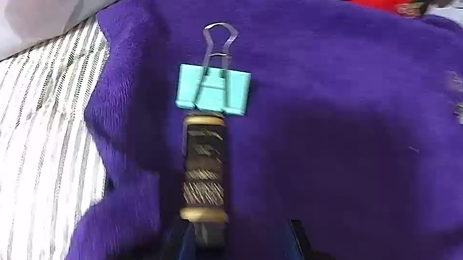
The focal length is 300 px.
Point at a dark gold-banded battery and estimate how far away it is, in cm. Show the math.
Position in the image: (204, 206)
Edges: (183, 180), (224, 180)
Size in pixels = 224 - 183 = 41 px
Real size: about 2.1 cm
Distance from the camera = focal length * real size / size in pixels = 300 * 2.1 / 41 = 15.4 cm
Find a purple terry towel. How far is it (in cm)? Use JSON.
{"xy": [351, 141], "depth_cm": 18.7}
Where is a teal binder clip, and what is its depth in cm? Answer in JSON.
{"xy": [212, 88], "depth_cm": 17.7}
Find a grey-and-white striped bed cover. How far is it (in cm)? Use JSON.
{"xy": [1, 141], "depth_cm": 16.1}
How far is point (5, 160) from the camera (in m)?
0.156
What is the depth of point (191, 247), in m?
0.108
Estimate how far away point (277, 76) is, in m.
0.205
